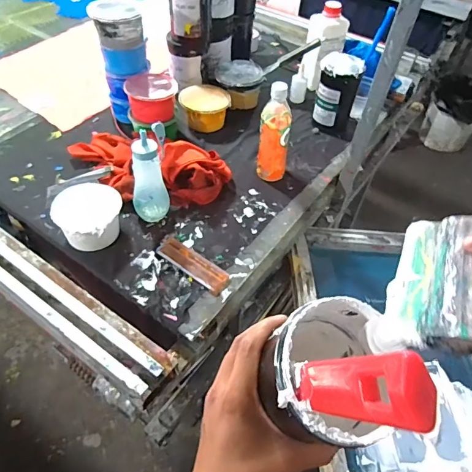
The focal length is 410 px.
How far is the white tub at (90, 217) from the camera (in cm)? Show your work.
Edge pixels: (49, 210), (121, 210)
True size ≈ 13.5 cm
Size in pixels = 121 − 49 = 72 px
Depth = focal length × true size ÷ size in pixels = 410 × 13.5 ÷ 72 = 76.9 cm
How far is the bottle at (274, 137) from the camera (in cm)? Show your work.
Edge pixels: (279, 80), (270, 182)
True size ≈ 21.6 cm
Size in pixels = √((279 − 270)² + (182 − 80)²) = 102 px
Depth = focal length × true size ÷ size in pixels = 410 × 21.6 ÷ 102 = 86.8 cm
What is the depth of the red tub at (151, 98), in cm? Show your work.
Edge pixels: (124, 90), (178, 90)
True size ≈ 12.5 cm
Size in pixels = 178 − 124 = 54 px
Depth = focal length × true size ÷ size in pixels = 410 × 12.5 ÷ 54 = 94.9 cm
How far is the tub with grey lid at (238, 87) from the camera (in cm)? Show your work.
Edge pixels: (215, 78), (264, 78)
True size ≈ 13.5 cm
Size in pixels = 264 − 215 = 49 px
Depth = focal length × true size ÷ size in pixels = 410 × 13.5 ÷ 49 = 113.0 cm
